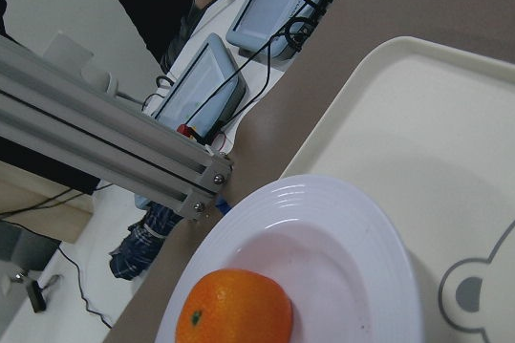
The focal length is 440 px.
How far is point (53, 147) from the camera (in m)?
0.337
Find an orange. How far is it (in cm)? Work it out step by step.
Position in the image: (233, 328)
Edge pixels: (180, 316), (289, 337)
Size in pixels = sqrt((289 - 180)^2 + (337 - 316)^2) = 111 px
True size ≈ 6.6 cm
Depth = focal length * true size / size in pixels = 440 * 6.6 / 111 = 26.2 cm
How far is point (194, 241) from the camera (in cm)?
41.4
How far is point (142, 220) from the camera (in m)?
0.675
